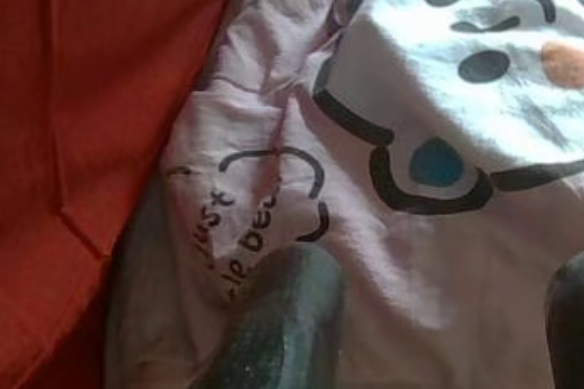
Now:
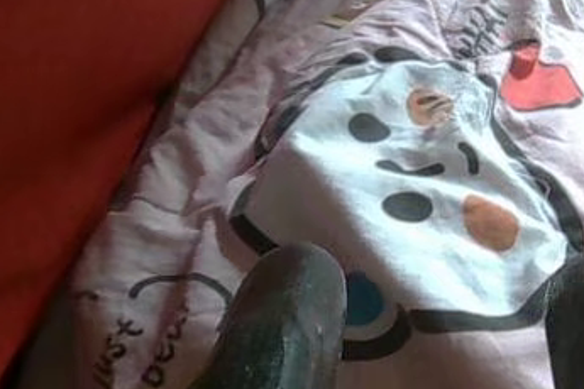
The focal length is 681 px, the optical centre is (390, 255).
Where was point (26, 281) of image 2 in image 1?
[126, 160]
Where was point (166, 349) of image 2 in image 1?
[263, 216]
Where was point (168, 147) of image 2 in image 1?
[243, 29]
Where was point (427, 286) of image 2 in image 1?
[504, 148]
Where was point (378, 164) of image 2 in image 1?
[452, 27]
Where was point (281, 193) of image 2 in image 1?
[359, 67]
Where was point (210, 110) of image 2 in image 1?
out of view
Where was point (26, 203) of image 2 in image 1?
[123, 83]
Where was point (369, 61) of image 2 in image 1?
out of view
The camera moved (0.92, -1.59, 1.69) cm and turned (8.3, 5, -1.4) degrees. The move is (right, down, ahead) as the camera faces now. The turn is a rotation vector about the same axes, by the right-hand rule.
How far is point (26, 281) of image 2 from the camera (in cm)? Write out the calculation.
In image 1: (126, 160)
Lens distortion: small
Without the rotation = (126, 160) rotated by (-8.3, -5, 1.4) degrees = (60, 250)
Shift in x = 60 - 26 = 34 px
Pixels from centre = 60 - 390 = -330 px
Depth = (focal length × move right - pixels from centre × move ahead) / shift = (681 × 0.92 - (-330) × 1.69) / 34 = (626.52 - (-557.7)) / 34 = 1184.22 / 34 = 34.8 cm
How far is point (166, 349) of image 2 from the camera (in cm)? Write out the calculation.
In image 1: (263, 216)
Lens distortion: small
Without the rotation = (263, 216) rotated by (-8.3, -5, 1.4) degrees = (200, 311)
Shift in y = 311 - 349 = -38 px
Pixels from centre = 311 - 255 = 56 px
Depth = (focal length × move down - pixels from centre × move ahead) / shift = (681 × (-1.59) - 56 × 1.69) / (-38) = (-1082.79 - 94.64) / (-38) = -1177.43 / (-38) = 31.0 cm
